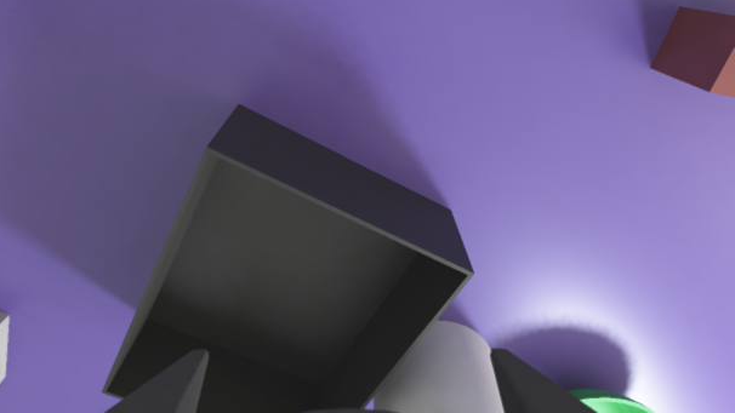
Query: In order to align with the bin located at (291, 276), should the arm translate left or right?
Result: Easy: left.
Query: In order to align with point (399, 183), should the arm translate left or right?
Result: Easy: right.
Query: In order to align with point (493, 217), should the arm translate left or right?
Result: Easy: right.
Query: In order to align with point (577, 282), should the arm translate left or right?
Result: Easy: right.
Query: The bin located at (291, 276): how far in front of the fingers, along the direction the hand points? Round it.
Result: 13 centimetres forward.
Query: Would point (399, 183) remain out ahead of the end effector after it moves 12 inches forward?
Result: no
